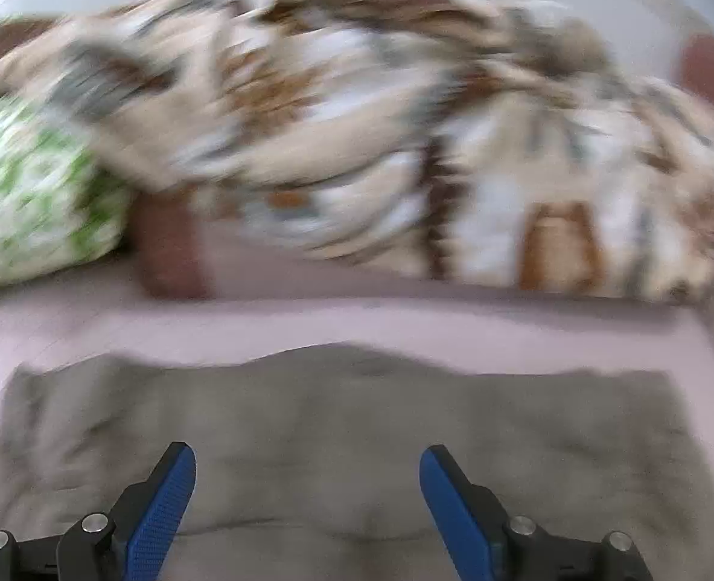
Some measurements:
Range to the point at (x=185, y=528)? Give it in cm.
That's 11.9 cm.

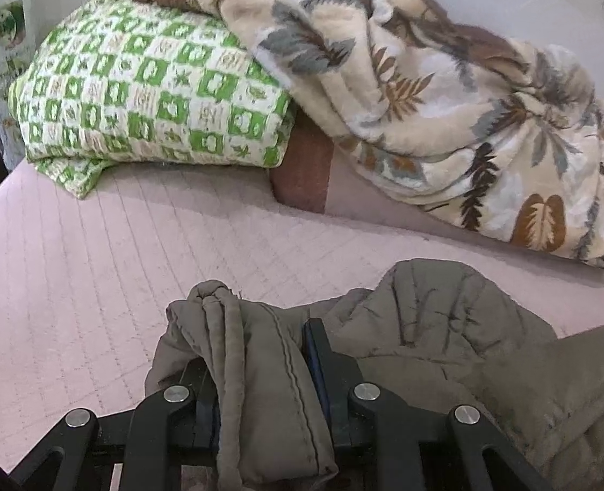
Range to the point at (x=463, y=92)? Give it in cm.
That's 44.0 cm.

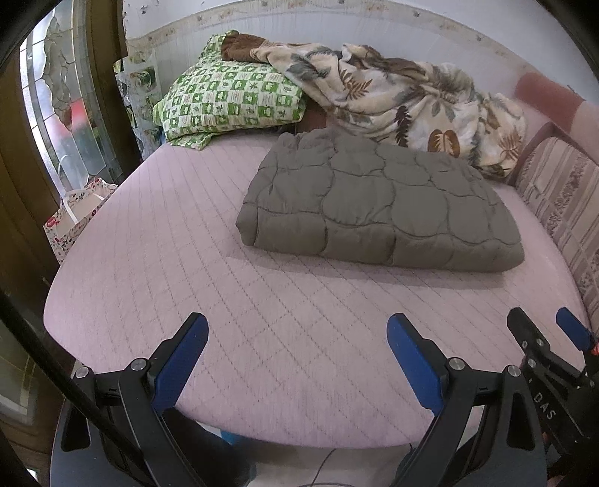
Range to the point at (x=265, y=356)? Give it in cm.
That's 26.2 cm.

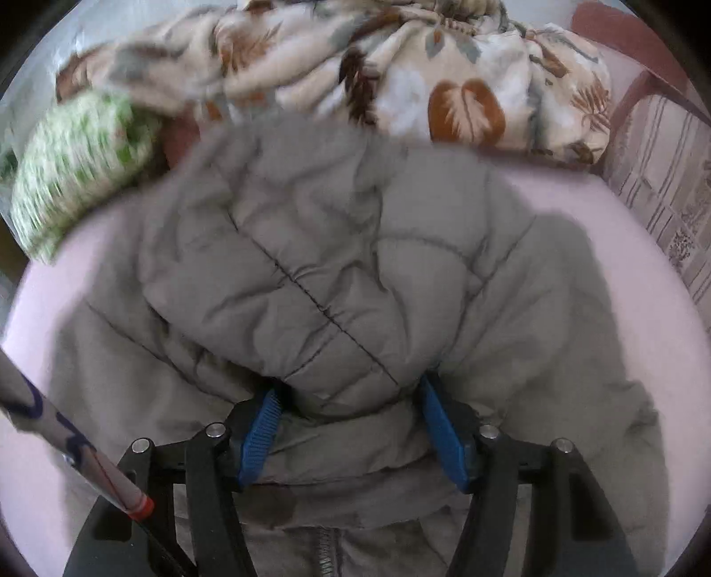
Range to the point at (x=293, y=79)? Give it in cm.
That's 25.1 cm.

